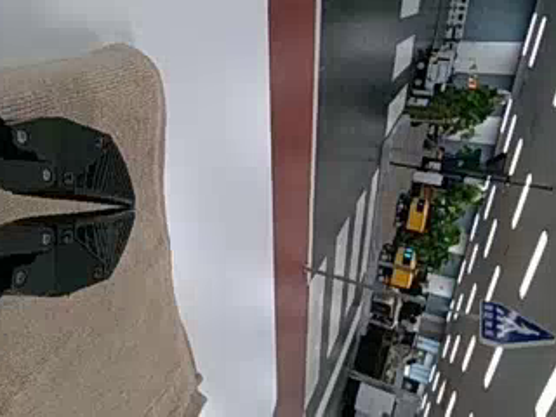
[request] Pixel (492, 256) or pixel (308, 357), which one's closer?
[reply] Pixel (308, 357) is nearer.
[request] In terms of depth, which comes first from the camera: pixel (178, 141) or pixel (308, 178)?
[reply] It looks like pixel (178, 141) is nearer.
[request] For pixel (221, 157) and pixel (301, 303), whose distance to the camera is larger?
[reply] Pixel (301, 303) is farther.
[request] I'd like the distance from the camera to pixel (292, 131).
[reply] 2.86 m or so.
